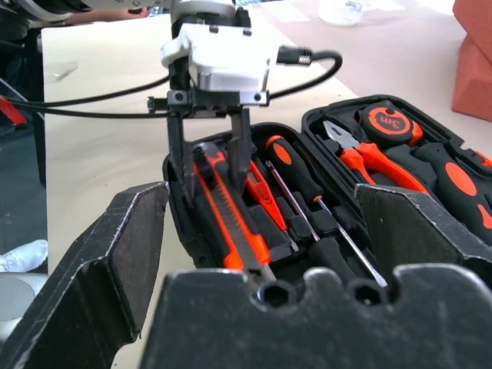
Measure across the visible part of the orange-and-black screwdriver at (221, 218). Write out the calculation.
Real span ≈ 3.6 cm
Endpoints: (202, 227), (246, 207)
Span in pixels = √((246 - 202)² + (227 - 207)²) = 48 px
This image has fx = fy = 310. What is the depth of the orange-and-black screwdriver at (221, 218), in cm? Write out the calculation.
Depth = focal length · real span / span in pixels = 310 · 3.6 / 48 = 23.2 cm
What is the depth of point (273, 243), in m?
0.230
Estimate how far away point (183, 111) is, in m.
0.208
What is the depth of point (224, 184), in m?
0.246
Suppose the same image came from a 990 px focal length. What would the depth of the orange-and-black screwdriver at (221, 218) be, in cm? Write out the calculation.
Depth = focal length · real span / span in pixels = 990 · 3.6 / 48 = 74.2 cm
